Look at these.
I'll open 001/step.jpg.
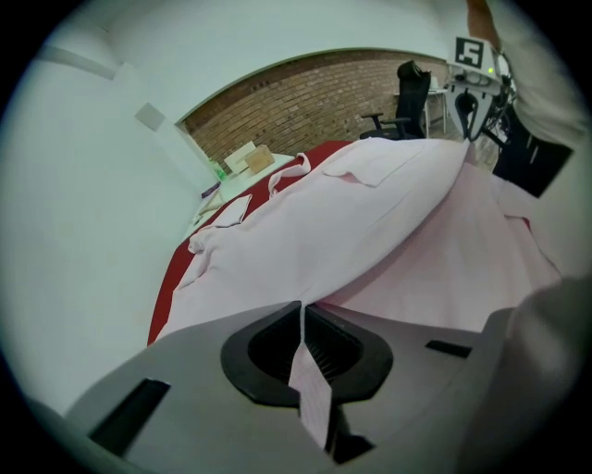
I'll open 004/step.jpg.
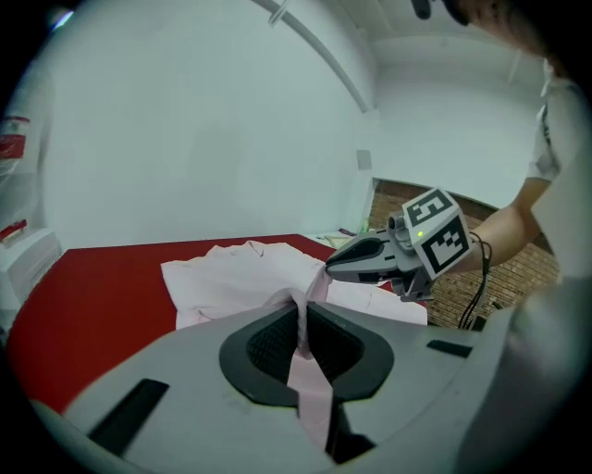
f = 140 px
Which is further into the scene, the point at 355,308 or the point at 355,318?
point at 355,308

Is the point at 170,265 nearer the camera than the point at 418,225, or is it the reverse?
point at 418,225

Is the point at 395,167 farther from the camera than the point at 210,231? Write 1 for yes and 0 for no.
1

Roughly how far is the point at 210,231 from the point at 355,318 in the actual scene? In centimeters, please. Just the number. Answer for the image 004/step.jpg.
64.6

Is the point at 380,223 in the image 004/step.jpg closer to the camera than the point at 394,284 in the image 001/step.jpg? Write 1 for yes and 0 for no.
0

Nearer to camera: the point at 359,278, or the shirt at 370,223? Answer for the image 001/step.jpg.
point at 359,278

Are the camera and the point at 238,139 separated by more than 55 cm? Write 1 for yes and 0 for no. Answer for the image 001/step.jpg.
1

